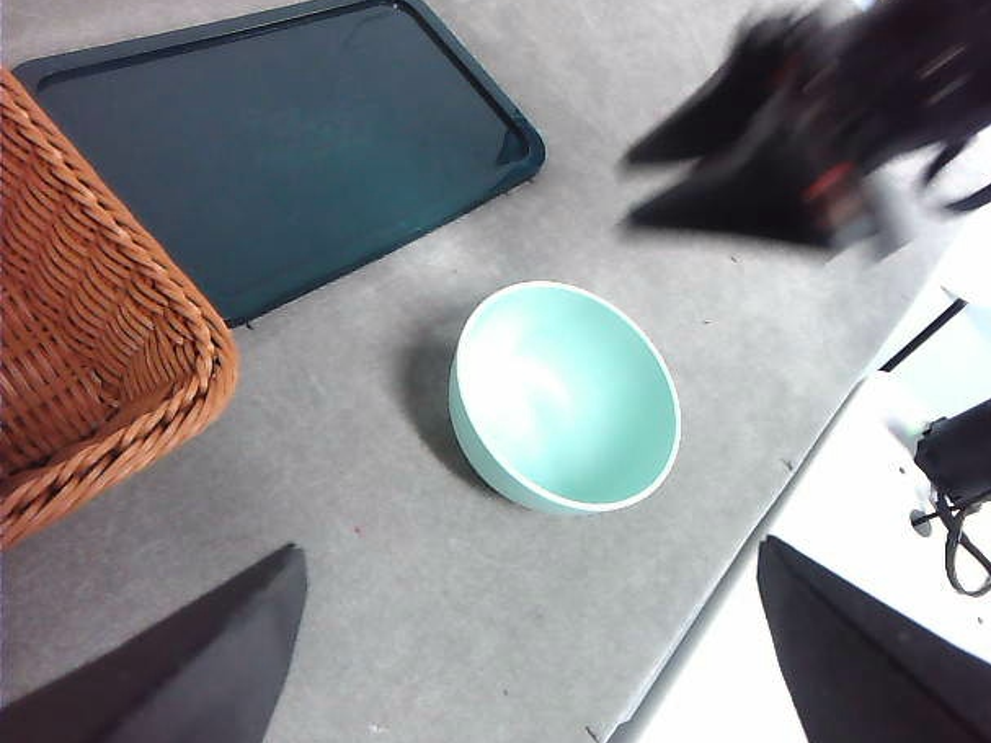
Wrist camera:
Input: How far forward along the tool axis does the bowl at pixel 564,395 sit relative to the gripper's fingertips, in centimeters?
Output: 28.9 centimeters from the fingertips.
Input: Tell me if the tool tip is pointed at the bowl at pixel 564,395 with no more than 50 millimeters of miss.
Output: nope
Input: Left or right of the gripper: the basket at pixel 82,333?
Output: Looks like left.
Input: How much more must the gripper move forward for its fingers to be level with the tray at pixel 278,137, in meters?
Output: 0.324 meters along the approach axis.
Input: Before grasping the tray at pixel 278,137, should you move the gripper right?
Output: nope
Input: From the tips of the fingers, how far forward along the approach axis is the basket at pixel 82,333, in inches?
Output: Around 7.2 inches to go.
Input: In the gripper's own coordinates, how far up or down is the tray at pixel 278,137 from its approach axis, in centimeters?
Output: Go 5.4 centimeters up.
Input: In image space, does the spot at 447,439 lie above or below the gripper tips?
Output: The spot at 447,439 appears above the gripper tips in the image.
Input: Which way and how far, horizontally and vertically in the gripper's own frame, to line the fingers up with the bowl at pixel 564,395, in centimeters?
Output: Go 1.6 centimeters right and 8.5 centimeters down.
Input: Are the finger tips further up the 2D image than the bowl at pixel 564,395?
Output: Nope.
